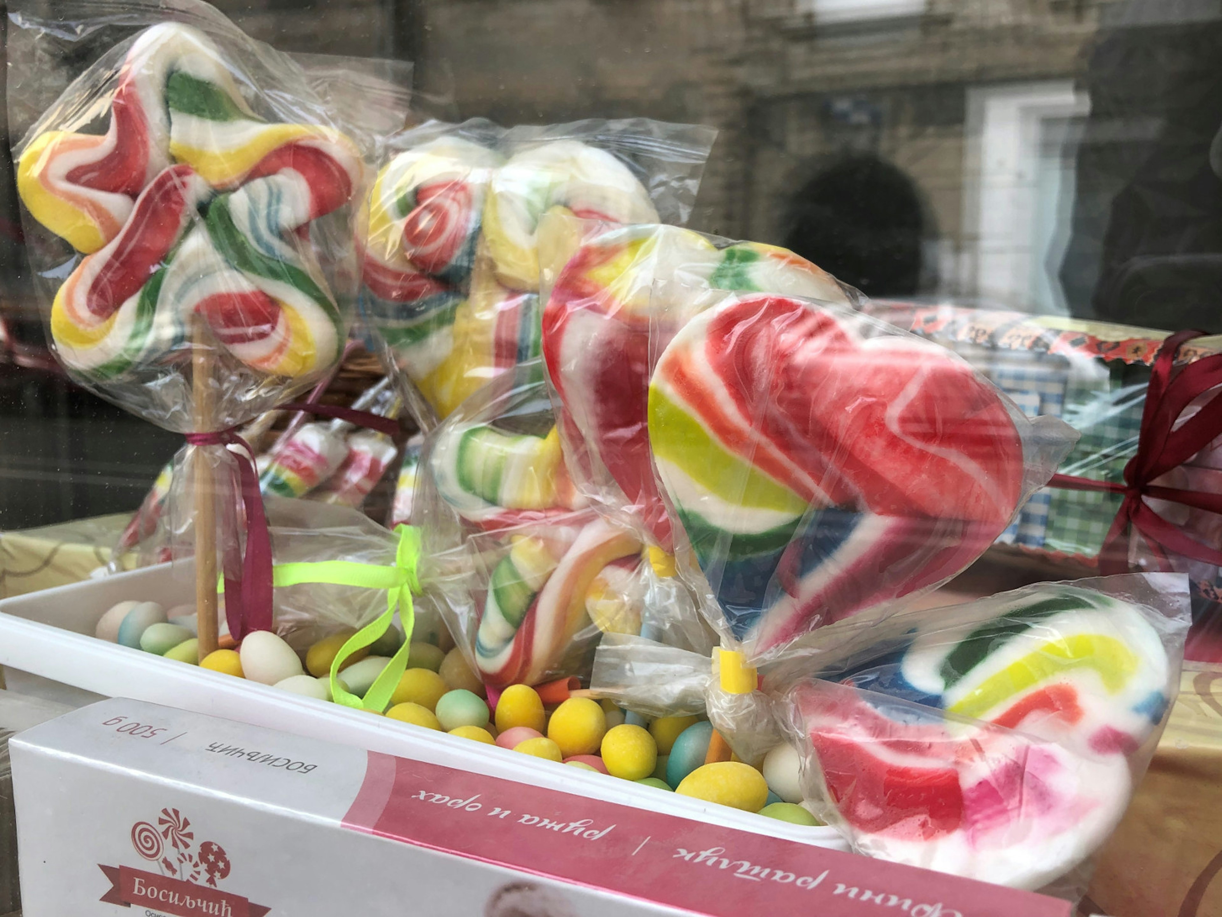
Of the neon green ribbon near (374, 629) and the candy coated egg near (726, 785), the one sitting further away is the neon green ribbon.
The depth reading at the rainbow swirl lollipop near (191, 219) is 37 centimeters.
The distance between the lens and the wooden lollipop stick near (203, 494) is 40 centimeters.
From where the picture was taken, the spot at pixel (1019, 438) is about 28 centimeters away.
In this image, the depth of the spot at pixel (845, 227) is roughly 45 centimeters.
